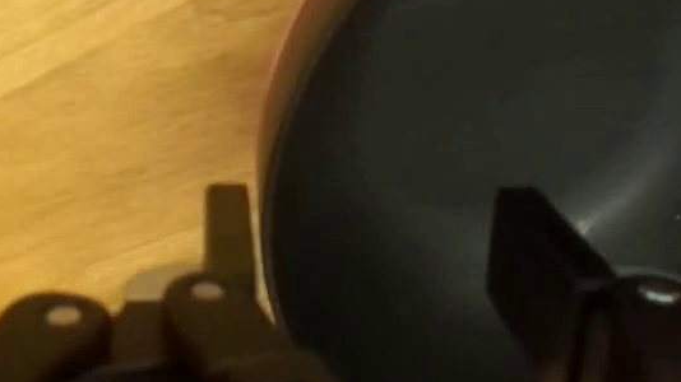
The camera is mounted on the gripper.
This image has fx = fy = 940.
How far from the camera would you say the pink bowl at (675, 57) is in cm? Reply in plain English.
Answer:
The estimated depth of the pink bowl at (675, 57) from the camera is 28.7 centimetres.
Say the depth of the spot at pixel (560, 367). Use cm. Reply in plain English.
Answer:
From the lens, the spot at pixel (560, 367) is about 14.7 centimetres away.
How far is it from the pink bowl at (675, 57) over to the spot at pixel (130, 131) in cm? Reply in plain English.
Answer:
The spot at pixel (130, 131) lies at a distance from the pink bowl at (675, 57) of about 16.6 centimetres.
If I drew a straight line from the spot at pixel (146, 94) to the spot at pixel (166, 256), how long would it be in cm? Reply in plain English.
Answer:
Measured in 3D, the distance from the spot at pixel (146, 94) to the spot at pixel (166, 256) is 5.8 centimetres.
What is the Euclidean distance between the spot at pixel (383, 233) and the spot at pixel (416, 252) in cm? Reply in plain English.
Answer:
The distance separating the spot at pixel (383, 233) and the spot at pixel (416, 252) is roughly 1.3 centimetres.
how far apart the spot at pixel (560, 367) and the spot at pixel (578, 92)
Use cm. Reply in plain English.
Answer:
The direct distance between the spot at pixel (560, 367) and the spot at pixel (578, 92) works out to 16.2 centimetres.
